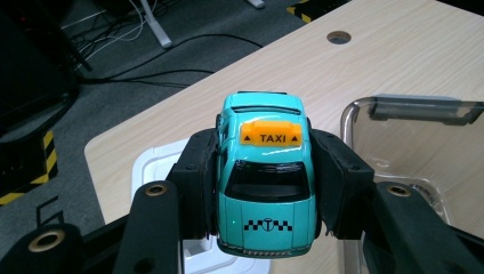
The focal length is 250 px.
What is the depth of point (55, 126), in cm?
136.5
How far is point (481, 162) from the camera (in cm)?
28.7
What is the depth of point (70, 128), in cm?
134.3
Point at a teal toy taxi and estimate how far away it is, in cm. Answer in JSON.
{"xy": [266, 196], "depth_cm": 8.6}
